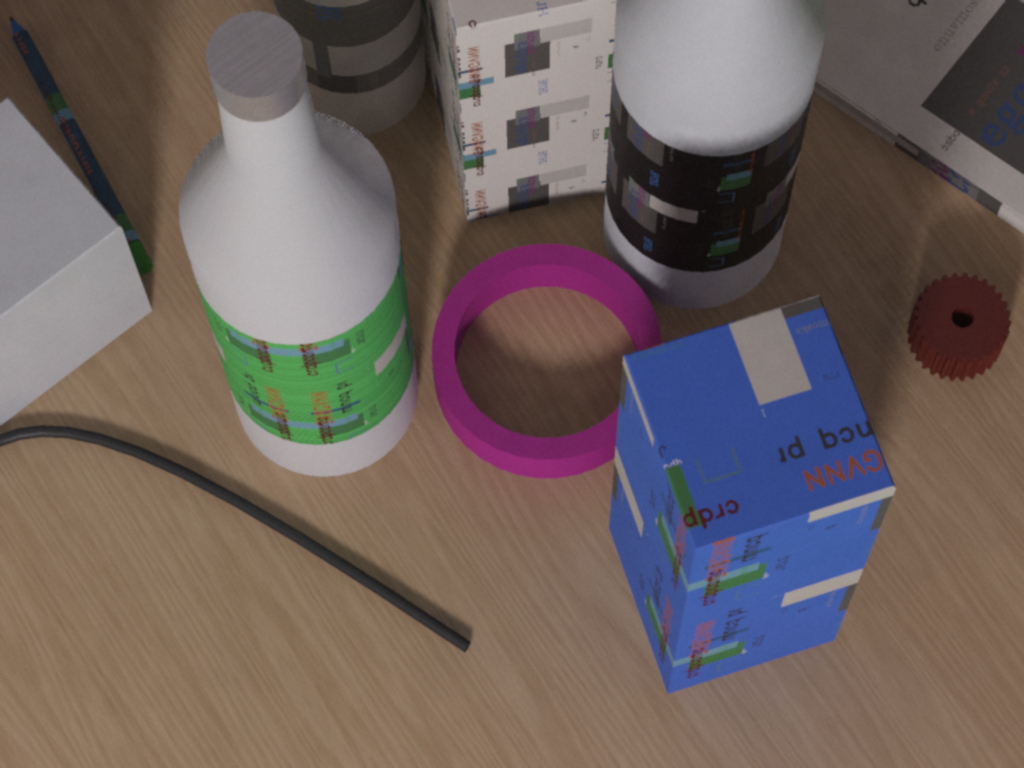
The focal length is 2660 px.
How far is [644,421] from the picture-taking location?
898 mm

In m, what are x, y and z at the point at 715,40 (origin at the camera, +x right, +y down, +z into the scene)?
(0.070, -0.119, 0.920)

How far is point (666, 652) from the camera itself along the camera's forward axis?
102.5 centimetres

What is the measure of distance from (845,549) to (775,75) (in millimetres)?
169

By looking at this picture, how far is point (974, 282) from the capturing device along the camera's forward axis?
1.097 m

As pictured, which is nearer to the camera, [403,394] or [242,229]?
[242,229]

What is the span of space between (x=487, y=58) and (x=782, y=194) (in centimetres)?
13.4

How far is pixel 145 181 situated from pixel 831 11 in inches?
12.02

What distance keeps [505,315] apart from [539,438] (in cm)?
6.9

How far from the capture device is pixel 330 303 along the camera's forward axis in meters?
0.926

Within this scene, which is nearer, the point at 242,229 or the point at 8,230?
the point at 242,229

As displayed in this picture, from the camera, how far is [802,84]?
95.2 centimetres

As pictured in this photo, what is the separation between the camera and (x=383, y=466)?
3.593 ft

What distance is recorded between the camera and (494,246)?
1129 mm

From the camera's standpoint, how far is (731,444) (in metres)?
0.888

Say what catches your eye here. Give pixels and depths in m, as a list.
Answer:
- bottle (298, 261): 0.905 m
- gear (958, 327): 1.090 m

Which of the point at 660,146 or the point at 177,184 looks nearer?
the point at 660,146

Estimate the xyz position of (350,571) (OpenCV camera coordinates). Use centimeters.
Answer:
(-6.5, 7.6, 107.5)
